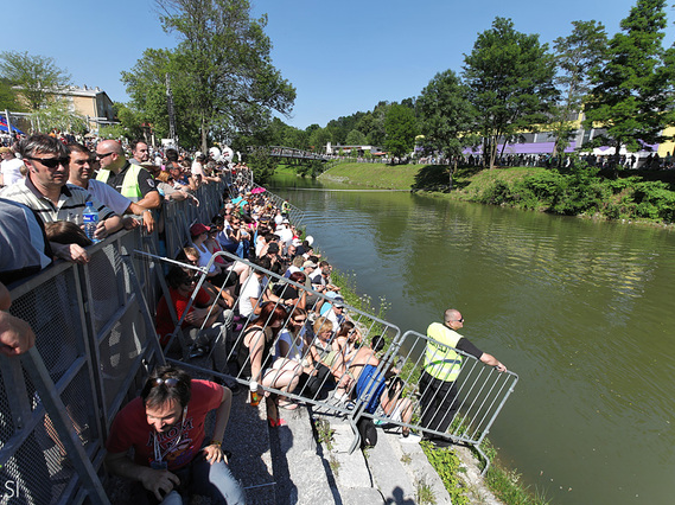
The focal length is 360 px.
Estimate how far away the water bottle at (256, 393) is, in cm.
381.0
